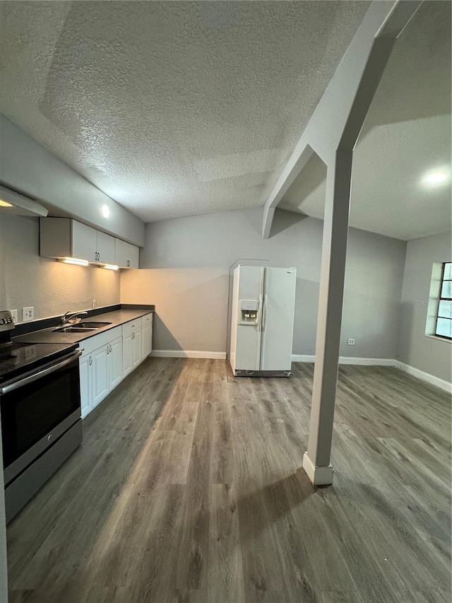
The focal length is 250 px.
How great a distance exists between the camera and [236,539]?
1.41 metres

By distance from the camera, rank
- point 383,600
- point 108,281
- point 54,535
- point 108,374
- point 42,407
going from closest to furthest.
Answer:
point 383,600, point 54,535, point 42,407, point 108,374, point 108,281

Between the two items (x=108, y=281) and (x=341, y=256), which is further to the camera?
(x=108, y=281)

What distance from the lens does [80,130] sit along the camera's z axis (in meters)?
1.86

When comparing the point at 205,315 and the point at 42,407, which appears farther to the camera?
the point at 205,315

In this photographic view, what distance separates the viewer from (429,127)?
196 centimetres

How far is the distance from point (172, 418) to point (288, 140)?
9.77 feet

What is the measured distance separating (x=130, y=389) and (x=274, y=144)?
3.28 metres

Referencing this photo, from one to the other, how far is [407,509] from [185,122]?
3.14m

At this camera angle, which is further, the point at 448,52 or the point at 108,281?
the point at 108,281

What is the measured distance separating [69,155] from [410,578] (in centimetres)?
361

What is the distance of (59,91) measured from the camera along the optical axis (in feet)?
4.86

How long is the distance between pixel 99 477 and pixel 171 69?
106 inches

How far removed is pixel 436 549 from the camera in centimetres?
143

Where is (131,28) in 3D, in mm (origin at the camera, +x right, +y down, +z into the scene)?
(-450, -1291, 1192)

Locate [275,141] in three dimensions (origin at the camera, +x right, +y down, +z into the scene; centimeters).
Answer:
(46, -149, 235)

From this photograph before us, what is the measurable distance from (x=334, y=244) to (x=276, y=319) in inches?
90.0

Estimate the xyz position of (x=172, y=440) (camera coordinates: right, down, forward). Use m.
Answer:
(-0.49, 1.26, 2.29)

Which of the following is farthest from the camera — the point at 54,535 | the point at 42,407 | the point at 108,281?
the point at 108,281

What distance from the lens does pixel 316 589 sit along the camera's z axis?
3.93 ft

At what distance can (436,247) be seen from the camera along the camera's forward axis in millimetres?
4047

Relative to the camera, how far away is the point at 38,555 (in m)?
1.30

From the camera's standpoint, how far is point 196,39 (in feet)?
4.23
